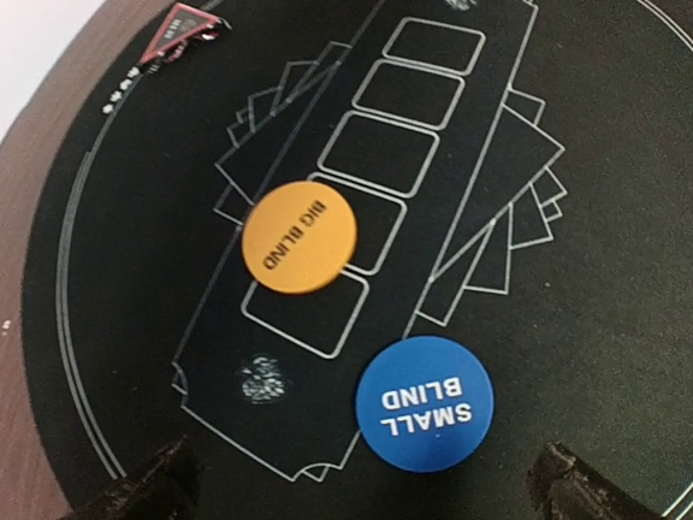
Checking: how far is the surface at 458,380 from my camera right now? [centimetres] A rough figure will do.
13 centimetres

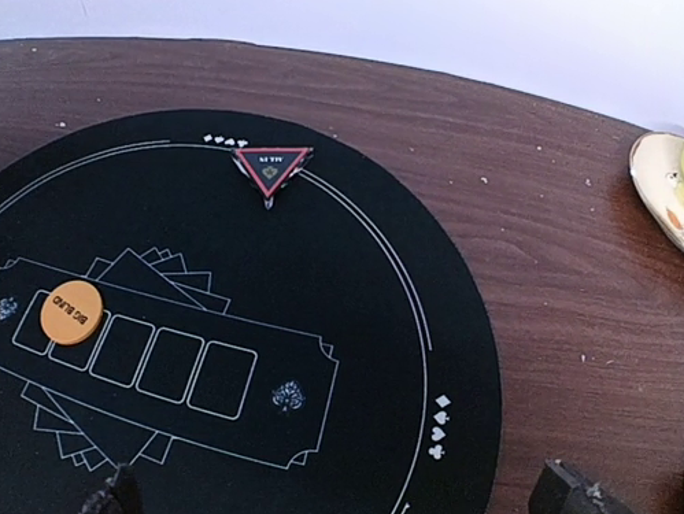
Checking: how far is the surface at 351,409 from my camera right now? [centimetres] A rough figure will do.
27 centimetres

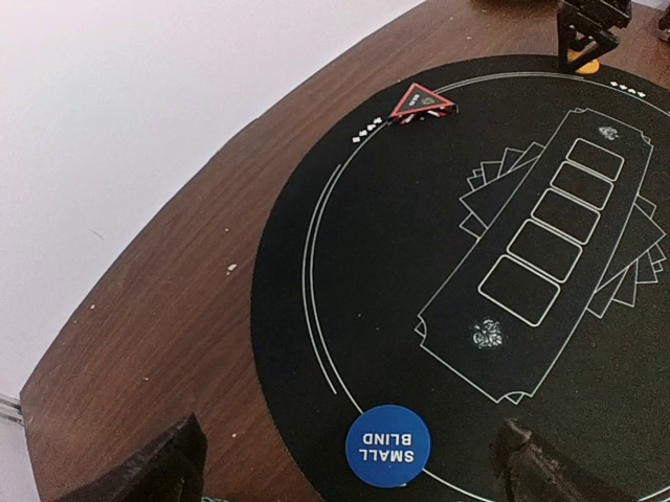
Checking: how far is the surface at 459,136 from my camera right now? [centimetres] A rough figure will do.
29 centimetres

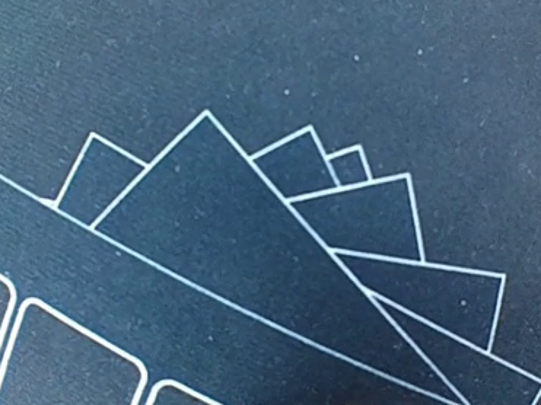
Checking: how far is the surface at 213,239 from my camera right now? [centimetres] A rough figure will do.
10 centimetres

